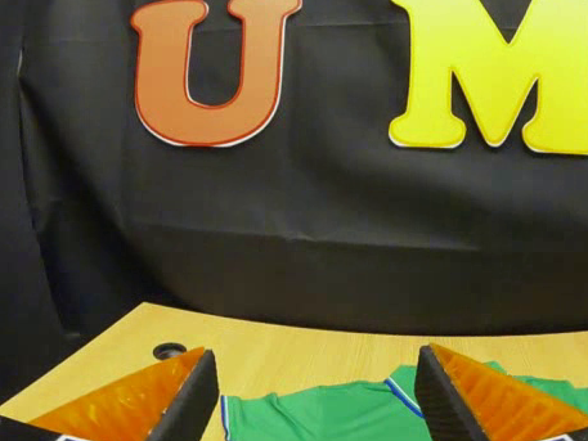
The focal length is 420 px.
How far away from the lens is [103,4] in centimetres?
58.9

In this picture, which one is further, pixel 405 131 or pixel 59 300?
pixel 59 300

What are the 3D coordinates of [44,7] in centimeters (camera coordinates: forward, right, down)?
(57.6, -48.9, -44.2)

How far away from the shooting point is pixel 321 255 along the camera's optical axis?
0.62 m

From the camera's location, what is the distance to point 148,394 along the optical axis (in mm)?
113

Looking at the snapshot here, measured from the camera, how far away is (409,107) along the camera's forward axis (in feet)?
1.76

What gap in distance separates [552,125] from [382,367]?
17.90 inches

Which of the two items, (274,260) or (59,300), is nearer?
(274,260)

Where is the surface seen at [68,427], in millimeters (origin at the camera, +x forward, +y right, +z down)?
(86, -62, 65)

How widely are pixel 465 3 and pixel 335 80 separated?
23.7cm

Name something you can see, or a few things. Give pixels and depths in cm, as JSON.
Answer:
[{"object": "wooden table", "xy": [301, 354], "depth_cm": 57.7}]

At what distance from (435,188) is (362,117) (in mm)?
154

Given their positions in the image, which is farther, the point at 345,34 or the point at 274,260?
the point at 274,260

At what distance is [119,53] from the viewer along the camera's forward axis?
0.62 metres

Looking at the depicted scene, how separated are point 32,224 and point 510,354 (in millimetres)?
852

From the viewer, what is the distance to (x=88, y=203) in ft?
2.23

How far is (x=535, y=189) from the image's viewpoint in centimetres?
50.9

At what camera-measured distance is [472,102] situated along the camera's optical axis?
50.7 cm
